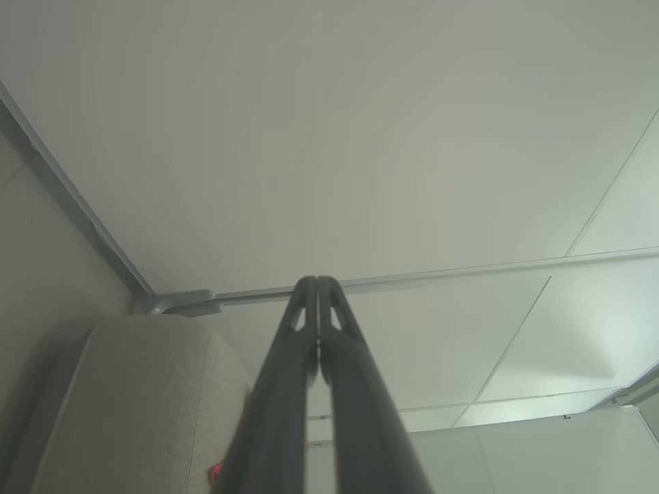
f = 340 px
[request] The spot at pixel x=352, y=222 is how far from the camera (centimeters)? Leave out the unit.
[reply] 79.1
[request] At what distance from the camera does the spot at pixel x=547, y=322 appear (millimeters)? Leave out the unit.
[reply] 1016
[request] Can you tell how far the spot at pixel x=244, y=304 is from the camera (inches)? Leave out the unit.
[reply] 38.3
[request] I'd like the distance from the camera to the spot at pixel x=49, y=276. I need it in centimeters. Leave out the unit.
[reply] 67.2
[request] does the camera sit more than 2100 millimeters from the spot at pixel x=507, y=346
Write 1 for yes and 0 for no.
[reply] 0
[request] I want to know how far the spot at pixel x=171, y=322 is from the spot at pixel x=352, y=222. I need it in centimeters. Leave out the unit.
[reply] 43.9
